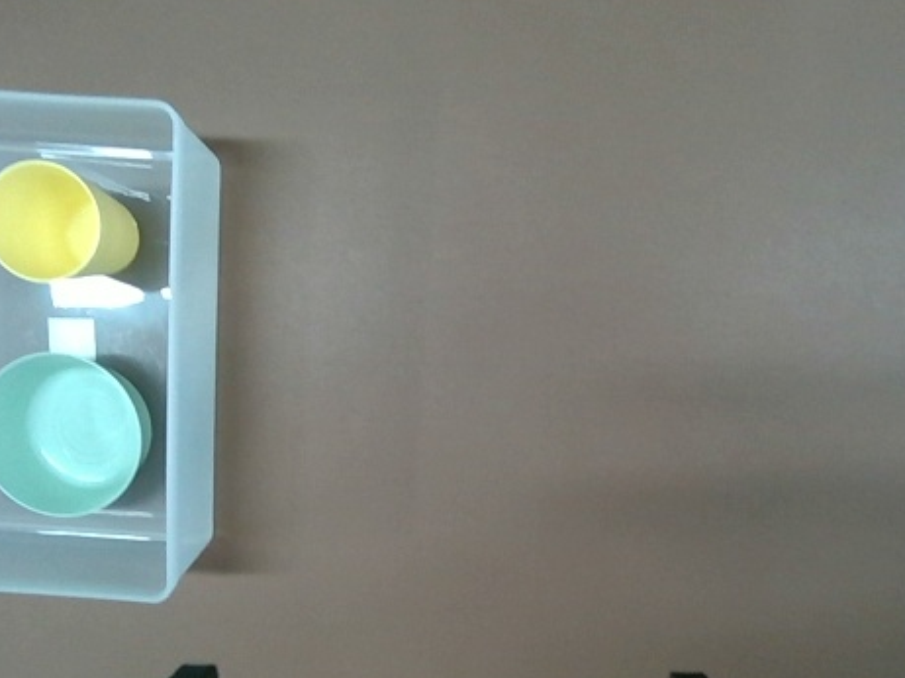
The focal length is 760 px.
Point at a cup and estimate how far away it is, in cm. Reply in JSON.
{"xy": [51, 222], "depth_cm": 53.0}
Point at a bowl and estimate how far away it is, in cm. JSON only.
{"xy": [55, 435], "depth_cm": 58.2}
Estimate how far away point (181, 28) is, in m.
0.551
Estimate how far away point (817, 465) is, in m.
0.596
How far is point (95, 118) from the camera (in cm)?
48.0
